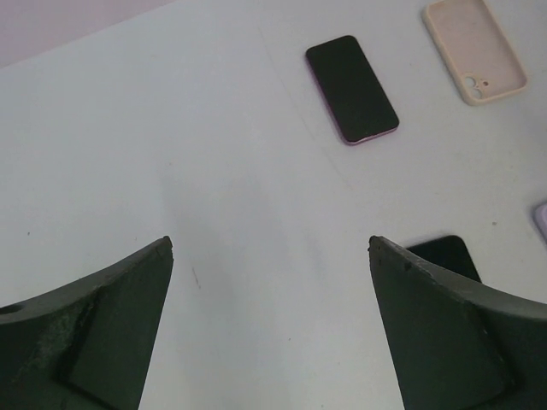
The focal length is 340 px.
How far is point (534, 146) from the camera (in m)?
0.38
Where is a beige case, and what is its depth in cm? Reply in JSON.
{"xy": [475, 50], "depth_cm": 41.3}
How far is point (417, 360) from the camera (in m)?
0.10
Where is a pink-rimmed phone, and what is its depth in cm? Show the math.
Location: (351, 88)
Endpoints: (326, 100), (377, 78)
Apparent size = sqrt((377 - 326)**2 + (100 - 78)**2) = 56 px
Physical size ~ 7.0 cm
Depth = focal length * physical size / apparent size = 340 * 7.0 / 56 = 42.5 cm
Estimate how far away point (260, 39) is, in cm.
44.3
